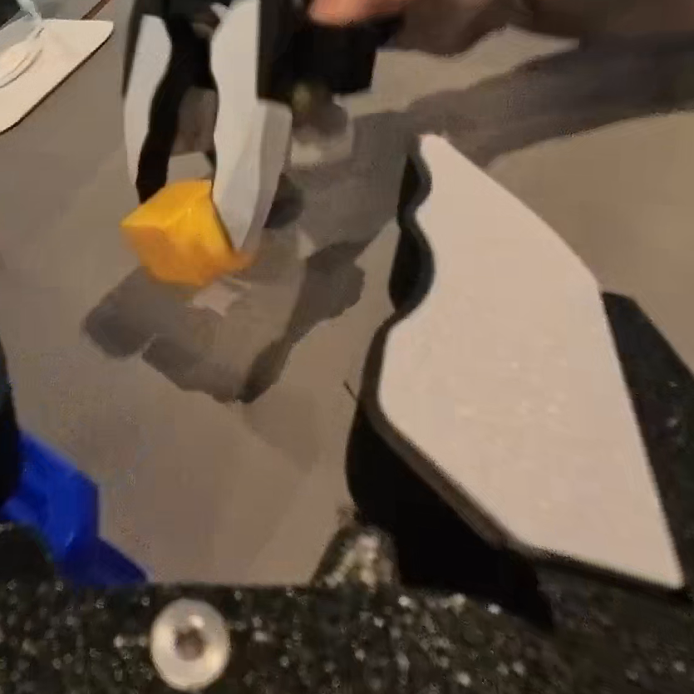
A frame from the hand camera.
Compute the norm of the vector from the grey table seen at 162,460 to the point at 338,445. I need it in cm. That's roughly 7.7 cm.
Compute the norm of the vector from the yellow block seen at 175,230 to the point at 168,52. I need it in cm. That's roughly 7.9 cm.
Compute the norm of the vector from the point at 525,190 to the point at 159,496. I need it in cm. That's roughly 20.7 cm.
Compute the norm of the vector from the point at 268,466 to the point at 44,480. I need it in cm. That's roughly 11.5 cm.
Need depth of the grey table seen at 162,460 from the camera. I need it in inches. It's about 11.6 in away.
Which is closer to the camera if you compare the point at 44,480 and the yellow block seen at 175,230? The point at 44,480, I think.
